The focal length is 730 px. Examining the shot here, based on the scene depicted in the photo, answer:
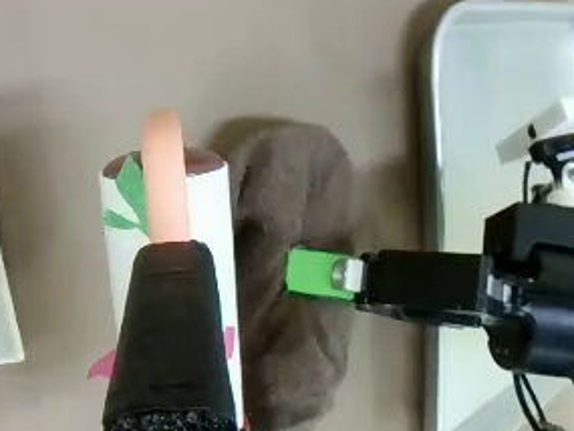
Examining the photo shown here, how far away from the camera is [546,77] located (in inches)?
24.70

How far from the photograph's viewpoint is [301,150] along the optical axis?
374mm

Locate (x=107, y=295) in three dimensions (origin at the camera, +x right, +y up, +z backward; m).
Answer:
(-0.086, -0.038, -0.341)

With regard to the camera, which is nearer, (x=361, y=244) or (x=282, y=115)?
(x=282, y=115)

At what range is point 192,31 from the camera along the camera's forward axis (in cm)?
35.6

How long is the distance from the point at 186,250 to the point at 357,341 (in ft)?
1.121

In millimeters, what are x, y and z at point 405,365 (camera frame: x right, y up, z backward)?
(90, -110, -530)

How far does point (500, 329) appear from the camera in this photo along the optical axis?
1.254 feet

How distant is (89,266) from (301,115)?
155 millimetres

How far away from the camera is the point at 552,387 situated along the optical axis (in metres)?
0.719

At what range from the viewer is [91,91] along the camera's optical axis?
1.055 feet

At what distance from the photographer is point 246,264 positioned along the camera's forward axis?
0.368 metres

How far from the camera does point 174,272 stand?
5.68 inches

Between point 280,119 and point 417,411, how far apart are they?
274 millimetres

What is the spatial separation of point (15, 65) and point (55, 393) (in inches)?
6.07

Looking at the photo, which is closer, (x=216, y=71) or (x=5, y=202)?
(x=5, y=202)

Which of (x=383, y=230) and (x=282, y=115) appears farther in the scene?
(x=383, y=230)

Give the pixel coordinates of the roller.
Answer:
(206,218)
